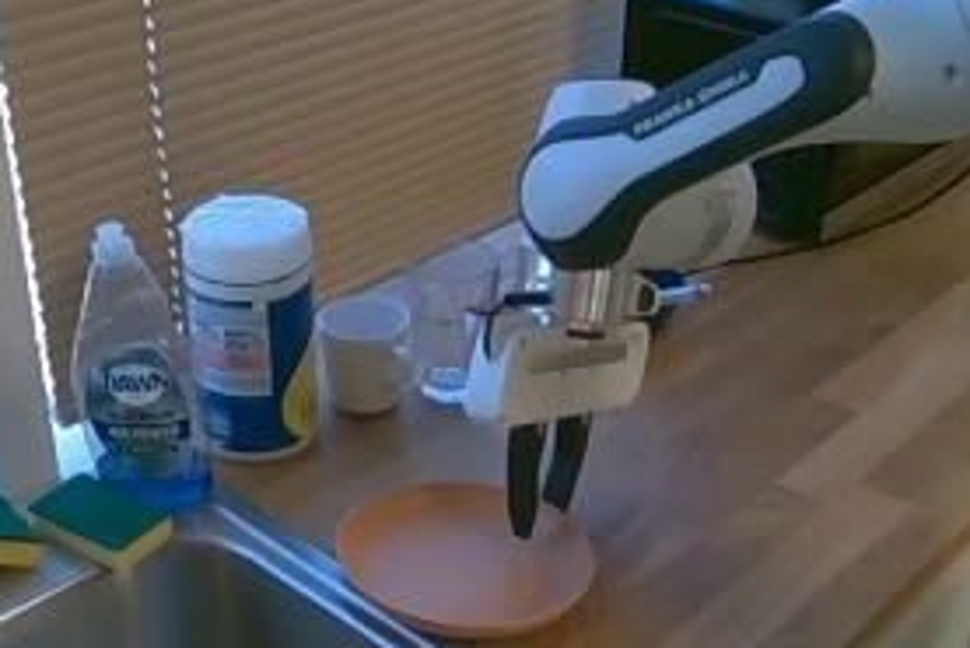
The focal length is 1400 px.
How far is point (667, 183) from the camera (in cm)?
86.1
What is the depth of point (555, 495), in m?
1.12
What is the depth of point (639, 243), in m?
0.91
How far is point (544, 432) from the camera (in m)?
1.07
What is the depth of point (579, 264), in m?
0.92
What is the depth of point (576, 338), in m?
1.05
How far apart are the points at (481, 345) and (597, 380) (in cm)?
12.8
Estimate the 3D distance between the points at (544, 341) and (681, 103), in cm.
23.5
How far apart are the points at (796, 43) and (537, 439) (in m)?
0.37
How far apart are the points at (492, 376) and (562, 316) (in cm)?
7.5
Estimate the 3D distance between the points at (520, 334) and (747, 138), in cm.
24.2
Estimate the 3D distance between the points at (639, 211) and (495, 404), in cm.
19.3
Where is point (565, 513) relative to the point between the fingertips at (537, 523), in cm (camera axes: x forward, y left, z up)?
0.6, -2.3, 0.8
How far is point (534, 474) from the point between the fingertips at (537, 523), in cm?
5.9
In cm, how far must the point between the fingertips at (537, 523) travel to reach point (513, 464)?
6.4
